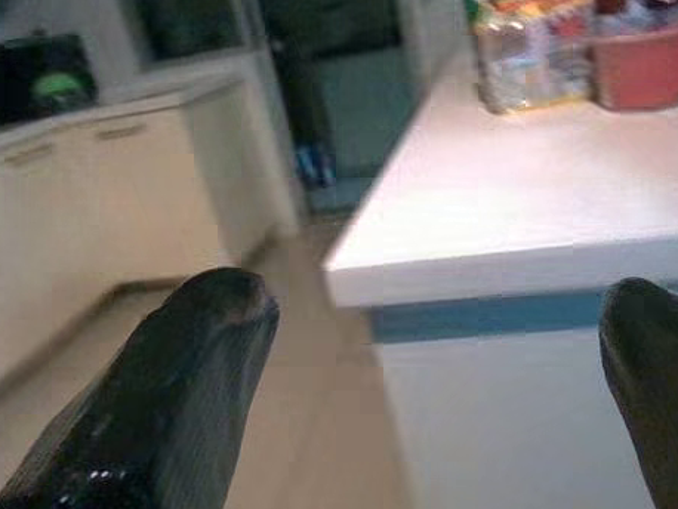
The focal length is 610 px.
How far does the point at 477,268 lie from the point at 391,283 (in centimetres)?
5.9

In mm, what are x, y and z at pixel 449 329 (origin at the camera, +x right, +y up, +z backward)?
(81, -54, -435)

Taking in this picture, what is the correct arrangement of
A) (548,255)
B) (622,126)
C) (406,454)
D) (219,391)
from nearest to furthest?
1. (219,391)
2. (548,255)
3. (406,454)
4. (622,126)

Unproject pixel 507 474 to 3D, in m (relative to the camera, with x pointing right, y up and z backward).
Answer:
(0.138, -0.181, -0.486)

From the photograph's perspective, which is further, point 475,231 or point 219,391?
point 475,231

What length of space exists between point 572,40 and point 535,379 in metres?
0.46

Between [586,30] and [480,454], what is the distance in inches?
20.32

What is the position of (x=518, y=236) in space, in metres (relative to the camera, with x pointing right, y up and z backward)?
(0.126, 0.013, -0.412)

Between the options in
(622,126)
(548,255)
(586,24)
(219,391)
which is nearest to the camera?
(219,391)

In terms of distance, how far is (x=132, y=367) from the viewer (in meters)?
0.07

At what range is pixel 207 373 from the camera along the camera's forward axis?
7.4cm

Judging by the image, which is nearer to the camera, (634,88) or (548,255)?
(548,255)

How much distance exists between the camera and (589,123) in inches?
24.89

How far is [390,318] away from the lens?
441 mm

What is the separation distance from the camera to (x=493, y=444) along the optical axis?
476 millimetres

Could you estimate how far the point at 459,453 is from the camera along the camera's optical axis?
1.603 feet

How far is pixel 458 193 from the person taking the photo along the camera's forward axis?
526 mm

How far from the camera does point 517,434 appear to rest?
0.46 meters

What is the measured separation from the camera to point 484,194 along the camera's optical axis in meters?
0.51

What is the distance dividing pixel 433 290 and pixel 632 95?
0.39 meters

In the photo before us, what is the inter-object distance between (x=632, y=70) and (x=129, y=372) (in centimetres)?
66.7

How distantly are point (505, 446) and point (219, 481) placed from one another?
436 mm

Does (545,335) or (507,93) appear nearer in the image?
(545,335)
